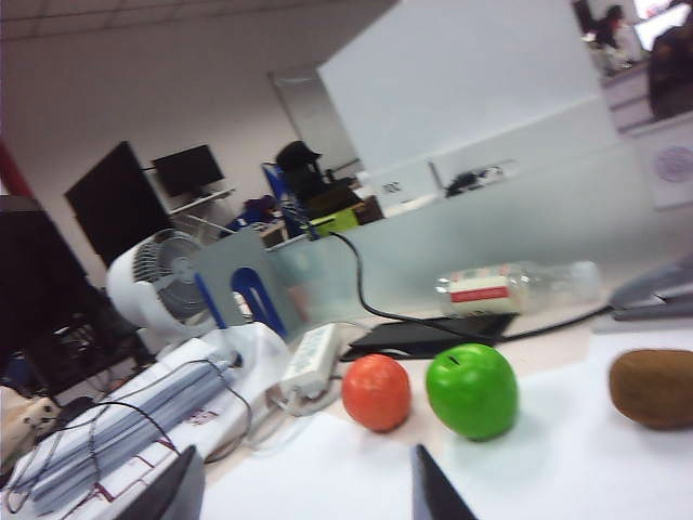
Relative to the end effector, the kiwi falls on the right.
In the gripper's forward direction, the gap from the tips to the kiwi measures 19.4 cm.
